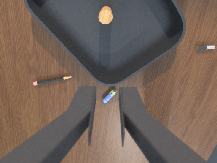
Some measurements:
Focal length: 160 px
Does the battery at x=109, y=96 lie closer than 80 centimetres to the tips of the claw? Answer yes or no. Yes.
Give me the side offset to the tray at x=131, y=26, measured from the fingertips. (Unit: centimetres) Maybe 5.3 centimetres to the right.
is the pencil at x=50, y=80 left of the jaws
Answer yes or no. Yes.
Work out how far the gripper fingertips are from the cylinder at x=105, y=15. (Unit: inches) That's about 9.1 inches.
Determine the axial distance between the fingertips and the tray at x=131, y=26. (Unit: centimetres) 31.1 centimetres forward.
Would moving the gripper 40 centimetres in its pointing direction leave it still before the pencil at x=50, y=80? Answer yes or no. No.
